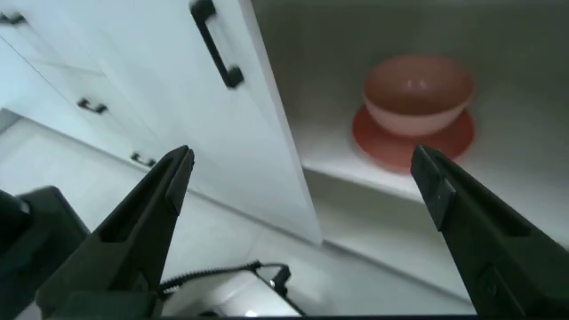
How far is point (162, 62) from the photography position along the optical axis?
0.39 meters

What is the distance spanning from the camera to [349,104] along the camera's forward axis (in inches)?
19.09

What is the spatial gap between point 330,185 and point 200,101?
401 millimetres

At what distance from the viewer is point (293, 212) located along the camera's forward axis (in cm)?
59.0

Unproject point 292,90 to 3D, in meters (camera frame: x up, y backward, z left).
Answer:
(0.132, -0.542, -0.017)

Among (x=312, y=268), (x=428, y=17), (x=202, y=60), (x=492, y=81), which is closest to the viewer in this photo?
(x=202, y=60)

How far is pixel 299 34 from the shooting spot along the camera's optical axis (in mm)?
633

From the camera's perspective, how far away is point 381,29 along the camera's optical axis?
572mm

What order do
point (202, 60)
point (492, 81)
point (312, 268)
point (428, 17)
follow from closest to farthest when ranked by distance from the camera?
point (202, 60) < point (492, 81) < point (428, 17) < point (312, 268)

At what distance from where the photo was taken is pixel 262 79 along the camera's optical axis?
319mm

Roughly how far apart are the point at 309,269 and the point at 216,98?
1.691 feet

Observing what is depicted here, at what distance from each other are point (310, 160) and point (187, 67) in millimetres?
216

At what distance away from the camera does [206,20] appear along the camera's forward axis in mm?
277

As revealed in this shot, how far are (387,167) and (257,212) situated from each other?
1.279 feet

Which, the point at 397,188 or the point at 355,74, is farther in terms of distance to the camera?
the point at 355,74

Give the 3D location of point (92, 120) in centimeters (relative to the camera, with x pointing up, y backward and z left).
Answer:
(12.1, -85.3, 56.1)

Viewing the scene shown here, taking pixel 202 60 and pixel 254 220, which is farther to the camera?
pixel 254 220

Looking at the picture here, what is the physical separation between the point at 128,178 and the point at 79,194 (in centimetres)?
22.4

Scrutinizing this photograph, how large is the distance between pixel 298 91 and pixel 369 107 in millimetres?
171

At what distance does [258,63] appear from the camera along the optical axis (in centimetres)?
30.2

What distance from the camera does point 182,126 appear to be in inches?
20.53

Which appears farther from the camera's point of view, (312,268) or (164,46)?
(312,268)

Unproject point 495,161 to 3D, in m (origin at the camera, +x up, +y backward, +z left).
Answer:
(0.001, -0.371, -0.270)
